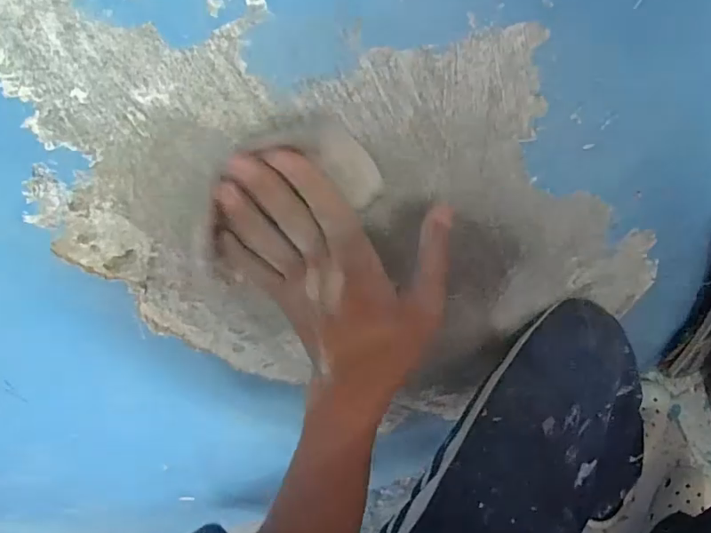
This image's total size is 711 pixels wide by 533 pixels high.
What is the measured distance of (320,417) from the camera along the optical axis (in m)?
0.34

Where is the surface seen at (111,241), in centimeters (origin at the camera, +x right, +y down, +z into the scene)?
(-13.1, -1.6, 27.3)

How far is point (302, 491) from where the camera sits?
1.167 ft

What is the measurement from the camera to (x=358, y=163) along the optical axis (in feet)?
0.91

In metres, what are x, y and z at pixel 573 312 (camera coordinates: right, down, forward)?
(0.199, 0.040, 0.471)

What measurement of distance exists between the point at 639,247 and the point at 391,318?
295 mm

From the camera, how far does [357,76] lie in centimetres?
24.1

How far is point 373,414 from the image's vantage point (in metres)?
0.34

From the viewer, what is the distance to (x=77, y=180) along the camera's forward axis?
0.768 ft

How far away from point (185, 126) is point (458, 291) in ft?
0.86

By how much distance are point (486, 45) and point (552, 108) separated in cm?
7.1

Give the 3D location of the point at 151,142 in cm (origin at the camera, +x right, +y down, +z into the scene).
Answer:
(-9.3, -5.8, 23.4)

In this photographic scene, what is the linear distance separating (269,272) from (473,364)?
315 mm

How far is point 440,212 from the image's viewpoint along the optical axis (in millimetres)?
320

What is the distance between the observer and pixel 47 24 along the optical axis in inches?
6.66

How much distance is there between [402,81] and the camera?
25.0cm
